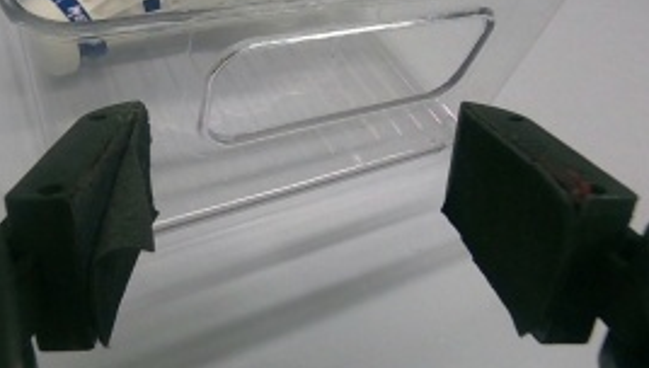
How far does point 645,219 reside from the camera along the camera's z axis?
0.708 ft

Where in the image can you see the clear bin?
(272, 66)

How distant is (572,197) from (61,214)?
0.07 meters

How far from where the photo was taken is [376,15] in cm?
12.2

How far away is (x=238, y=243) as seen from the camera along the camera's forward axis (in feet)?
0.51

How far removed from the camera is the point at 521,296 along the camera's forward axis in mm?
91

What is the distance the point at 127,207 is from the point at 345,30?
6.5 cm

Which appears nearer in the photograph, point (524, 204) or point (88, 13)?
point (524, 204)

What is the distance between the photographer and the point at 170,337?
0.13 metres

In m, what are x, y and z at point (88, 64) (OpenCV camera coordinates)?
(-0.044, -0.022, 0.093)

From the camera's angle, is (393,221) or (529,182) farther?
(393,221)

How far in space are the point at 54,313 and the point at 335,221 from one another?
10.8cm

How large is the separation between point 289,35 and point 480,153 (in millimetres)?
47

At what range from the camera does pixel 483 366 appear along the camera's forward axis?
0.15 meters

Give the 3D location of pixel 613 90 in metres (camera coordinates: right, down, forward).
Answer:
(0.141, -0.046, 0.269)

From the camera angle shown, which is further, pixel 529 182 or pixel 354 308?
pixel 354 308

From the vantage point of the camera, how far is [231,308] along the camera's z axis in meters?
0.14

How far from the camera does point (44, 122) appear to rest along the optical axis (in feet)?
0.32
